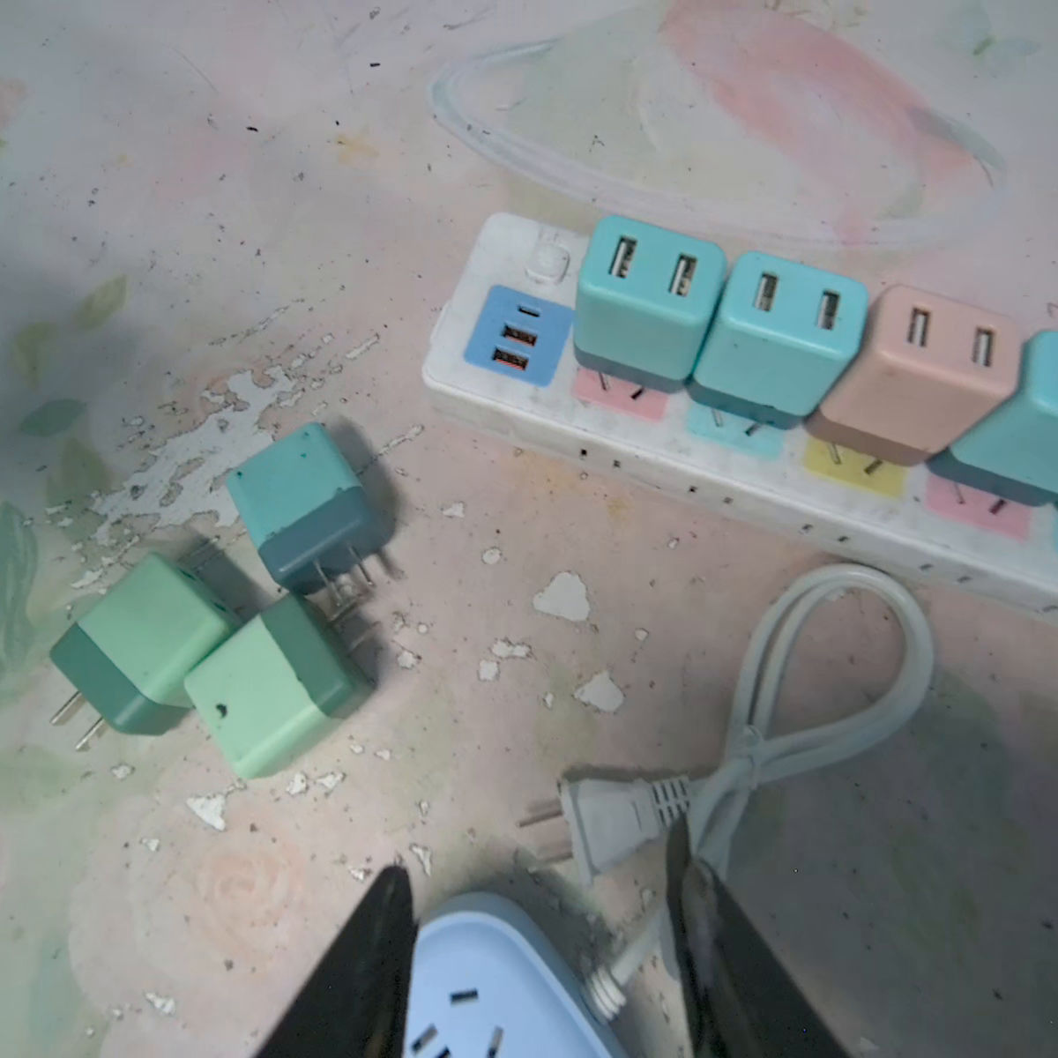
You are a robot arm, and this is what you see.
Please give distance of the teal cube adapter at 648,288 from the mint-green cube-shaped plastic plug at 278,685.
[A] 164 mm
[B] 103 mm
[A]

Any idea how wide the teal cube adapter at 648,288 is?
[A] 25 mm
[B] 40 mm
[B]

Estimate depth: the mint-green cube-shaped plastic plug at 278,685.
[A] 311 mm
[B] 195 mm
[B]

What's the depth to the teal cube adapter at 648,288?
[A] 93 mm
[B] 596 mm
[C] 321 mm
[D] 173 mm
[D]

